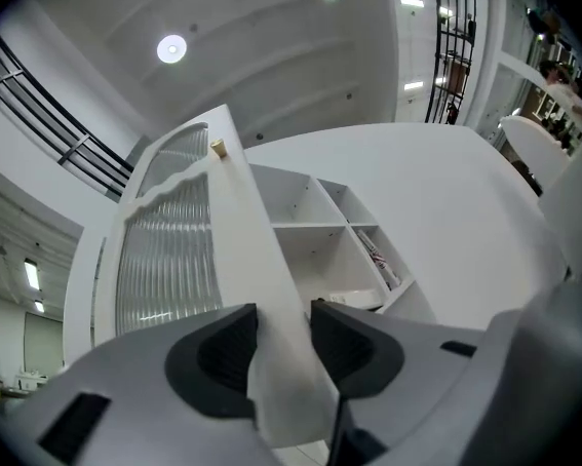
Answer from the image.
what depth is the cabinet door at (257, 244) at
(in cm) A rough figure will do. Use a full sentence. In camera coordinates, the cabinet door at (257, 244) has a depth of 12 cm.
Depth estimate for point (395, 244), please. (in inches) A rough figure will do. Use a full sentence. From the lens, point (395, 244) is about 27 in away.
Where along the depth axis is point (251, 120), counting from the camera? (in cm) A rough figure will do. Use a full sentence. Point (251, 120) sits 355 cm from the camera.
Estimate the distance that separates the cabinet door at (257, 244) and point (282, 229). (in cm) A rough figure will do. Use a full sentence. From the cabinet door at (257, 244) to point (282, 229) it is 31 cm.
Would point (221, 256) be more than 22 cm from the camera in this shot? no
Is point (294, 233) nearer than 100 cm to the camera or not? yes
